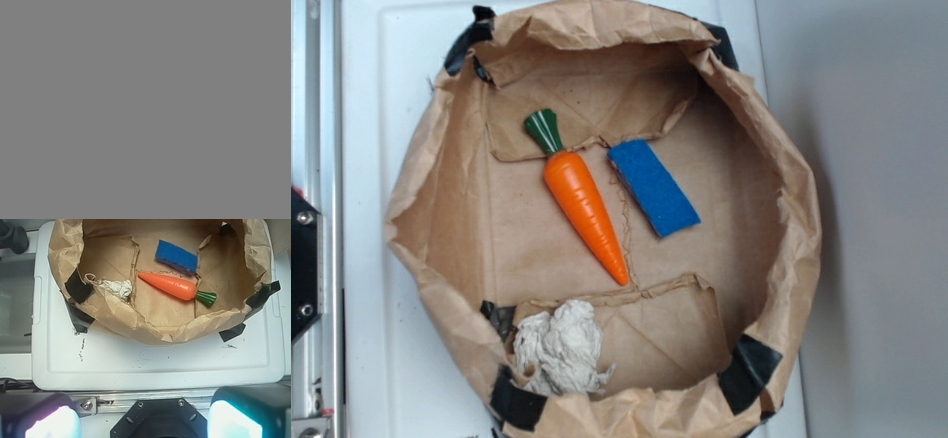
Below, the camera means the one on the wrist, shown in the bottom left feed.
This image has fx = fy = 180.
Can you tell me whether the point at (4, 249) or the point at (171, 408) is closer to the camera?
point at (171, 408)
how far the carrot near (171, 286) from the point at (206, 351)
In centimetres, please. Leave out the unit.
11.6
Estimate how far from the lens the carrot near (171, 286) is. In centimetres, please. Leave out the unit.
28.5
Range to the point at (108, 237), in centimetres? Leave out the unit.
30.8
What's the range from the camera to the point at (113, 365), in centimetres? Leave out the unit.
28.6
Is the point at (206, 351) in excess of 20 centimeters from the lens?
yes
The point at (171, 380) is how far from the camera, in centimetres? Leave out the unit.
28.5
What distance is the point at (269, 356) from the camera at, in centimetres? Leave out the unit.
29.3
